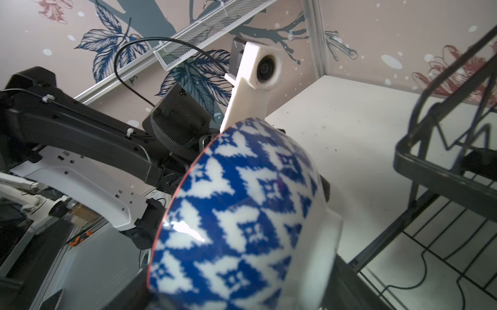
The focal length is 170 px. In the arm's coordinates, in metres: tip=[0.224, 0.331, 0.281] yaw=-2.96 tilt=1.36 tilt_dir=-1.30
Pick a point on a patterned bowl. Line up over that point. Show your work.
Patterned bowl: at (242, 215)
Where the gripper would land: (248, 252)
Offset right in the image ≈ 0.017 m, after correcting for the viewing angle (in raw pixels, the point is left of the landing spot)
Offset up in the image ≈ -0.008 m, after correcting for the viewing angle (in raw pixels, the point is above the landing spot)
Image right, in the arm's axes = (cos(yaw), sin(yaw)) = (cos(-2.96), sin(-2.96)) = (-0.984, -0.181)
Image up, in the arm's axes = (-sin(yaw), cos(yaw)) = (0.181, -0.984)
Move = offset right × image right + offset up × image up = 0.017 × (-0.984, -0.181) + (-0.008) × (0.181, -0.984) = (-0.018, 0.005) m
New position = tip + move = (0.224, 0.331) + (-0.018, 0.005) = (0.206, 0.336) m
Length of the move = √((-0.018)² + 0.005²) = 0.019 m
Lined up before moving (within 0.02 m)? 0.019 < 0.02, so yes
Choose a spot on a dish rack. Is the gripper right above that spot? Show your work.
Dish rack: at (430, 175)
Where the gripper would land: (248, 252)
Offset right in the image ≈ 0.112 m
Offset up in the image ≈ 0.035 m
Image right, in the arm's axes = (cos(yaw), sin(yaw)) = (cos(-2.96), sin(-2.96)) = (-0.984, -0.181)
Image up, in the arm's axes = (-sin(yaw), cos(yaw)) = (0.181, -0.984)
Move = offset right × image right + offset up × image up = 0.112 × (-0.984, -0.181) + 0.035 × (0.181, -0.984) = (-0.104, -0.055) m
New position = tip + move = (0.224, 0.331) + (-0.104, -0.055) = (0.120, 0.276) m
Length of the move = √((-0.104)² + (-0.055)²) = 0.118 m
Lined up (within 0.02 m)? 0.118 ≥ 0.02, so no
